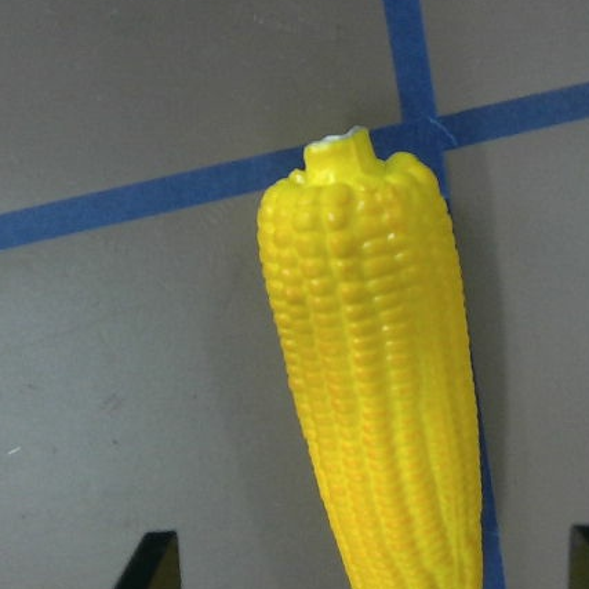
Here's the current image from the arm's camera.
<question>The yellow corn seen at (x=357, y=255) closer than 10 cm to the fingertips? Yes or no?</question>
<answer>Yes.</answer>
